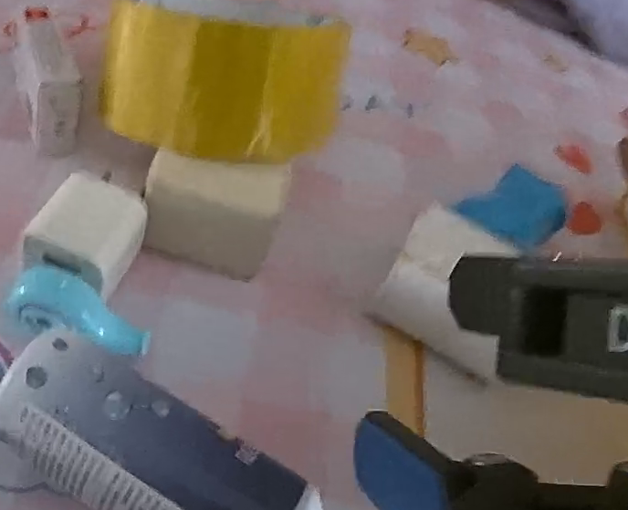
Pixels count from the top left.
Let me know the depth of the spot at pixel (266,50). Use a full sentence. From the viewpoint of this photo, the spot at pixel (266,50) is 19.4 cm away.
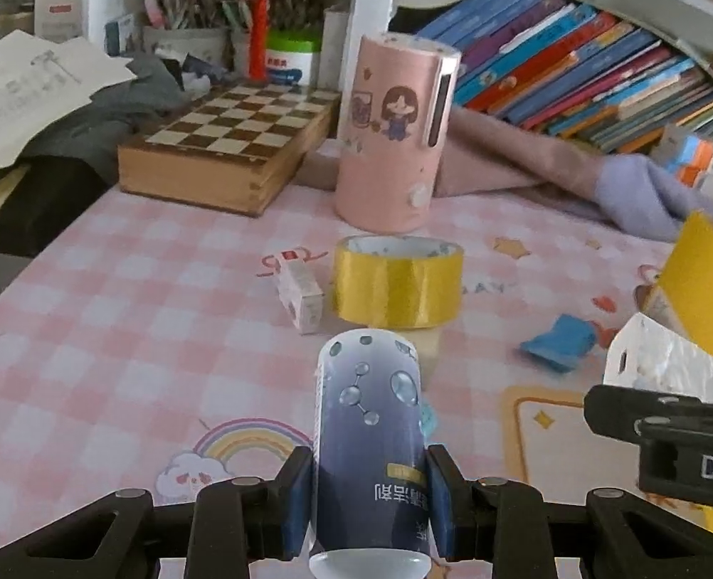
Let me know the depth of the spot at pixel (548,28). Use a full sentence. From the viewpoint of this photo, the spot at pixel (548,28) is 58.1 cm away.
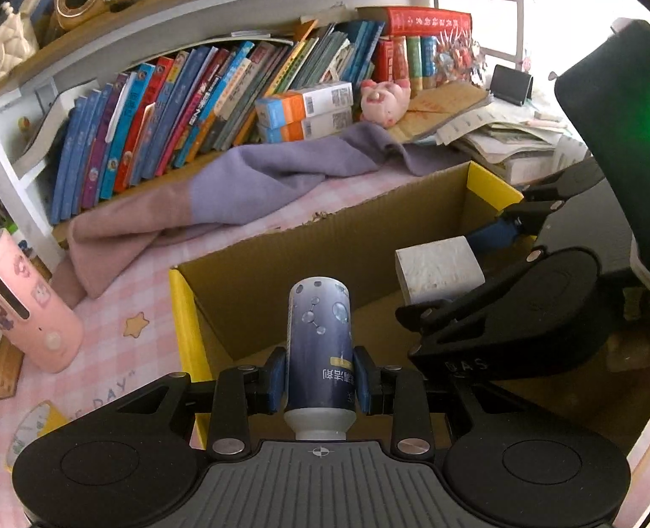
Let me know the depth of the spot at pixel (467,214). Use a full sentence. From the viewpoint of this photo, the spot at pixel (467,214) is 24.4 cm away.
